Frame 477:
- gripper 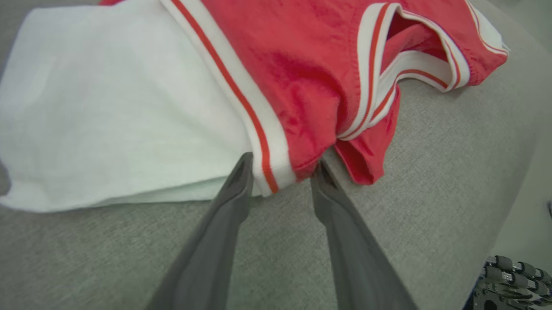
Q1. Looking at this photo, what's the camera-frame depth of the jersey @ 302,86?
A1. 11.2 centimetres from the camera.

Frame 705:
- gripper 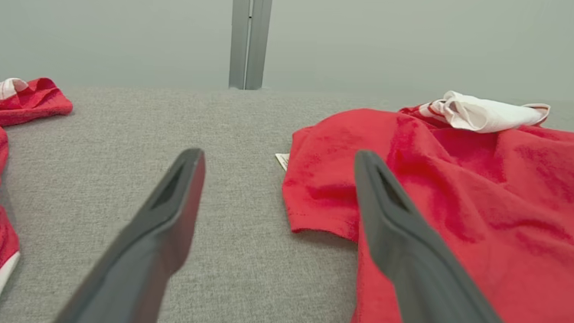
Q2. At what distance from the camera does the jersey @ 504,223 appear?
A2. Close to 27.8 centimetres.

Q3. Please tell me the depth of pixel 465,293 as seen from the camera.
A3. Roughly 6.7 centimetres.

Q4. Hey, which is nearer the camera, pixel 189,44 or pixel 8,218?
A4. That's pixel 8,218.

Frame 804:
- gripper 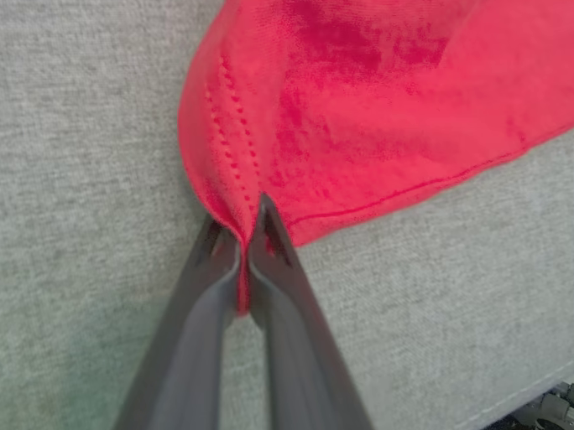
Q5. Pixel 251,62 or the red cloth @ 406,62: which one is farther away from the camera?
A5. the red cloth @ 406,62

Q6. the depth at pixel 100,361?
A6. 8.4 centimetres.

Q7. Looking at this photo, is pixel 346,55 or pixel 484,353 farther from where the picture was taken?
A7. Pixel 484,353, I'd say.

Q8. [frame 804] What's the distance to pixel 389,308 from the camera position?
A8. It's roughly 11.9 centimetres from the lens.

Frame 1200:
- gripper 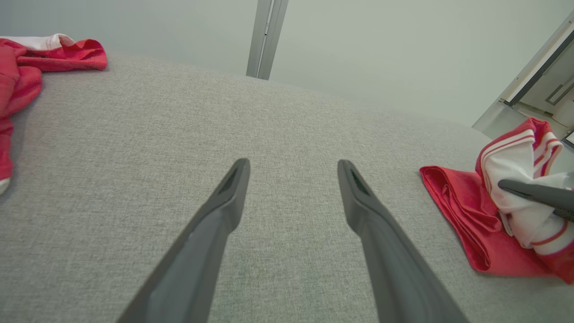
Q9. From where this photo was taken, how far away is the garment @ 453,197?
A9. Roughly 24.3 centimetres.

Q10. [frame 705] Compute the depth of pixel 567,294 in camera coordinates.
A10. 25.6 centimetres, roughly.

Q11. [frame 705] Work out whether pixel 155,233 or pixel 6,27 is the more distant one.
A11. That's pixel 6,27.

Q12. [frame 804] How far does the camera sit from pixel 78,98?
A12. Roughly 8.4 centimetres.

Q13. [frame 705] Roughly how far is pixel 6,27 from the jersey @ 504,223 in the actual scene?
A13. Somewhere around 80.2 centimetres.

